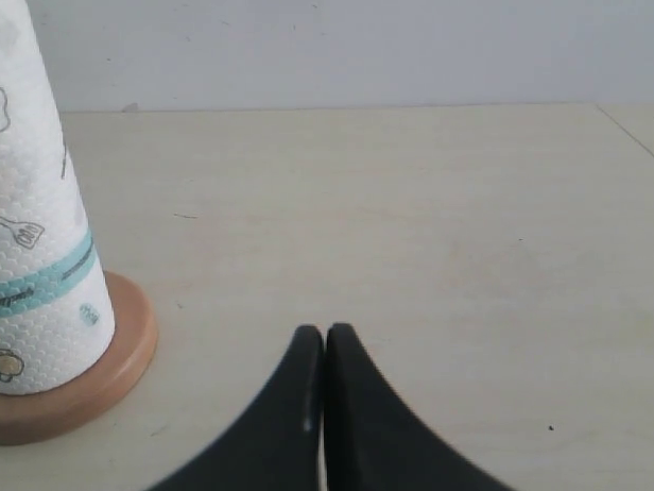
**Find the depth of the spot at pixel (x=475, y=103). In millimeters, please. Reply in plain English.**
From where the picture was taken, the spot at pixel (x=475, y=103) is about 664 millimeters away.

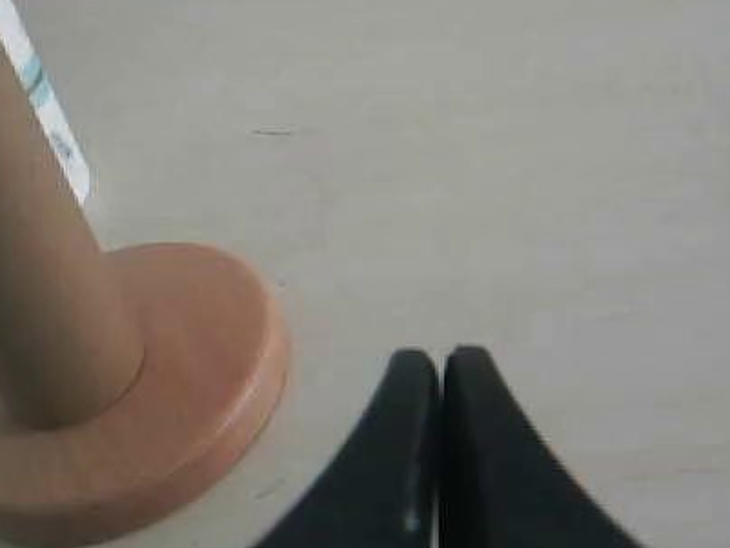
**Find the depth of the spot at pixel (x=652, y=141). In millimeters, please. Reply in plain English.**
From where the picture was taken, the spot at pixel (x=652, y=141) is about 395 millimeters away.

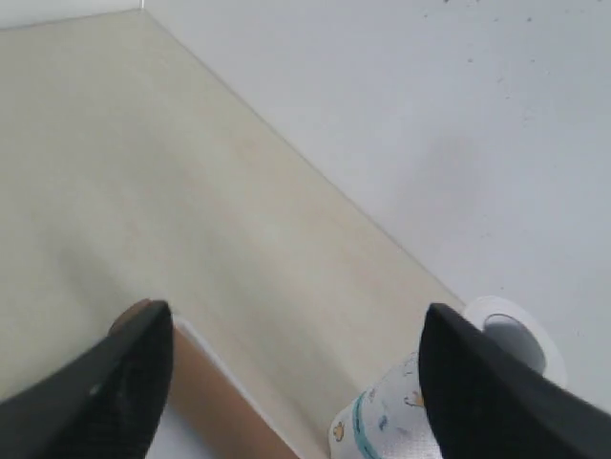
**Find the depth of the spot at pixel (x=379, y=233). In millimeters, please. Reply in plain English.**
From where the picture was taken, the spot at pixel (x=379, y=233) is about 735 millimeters away.

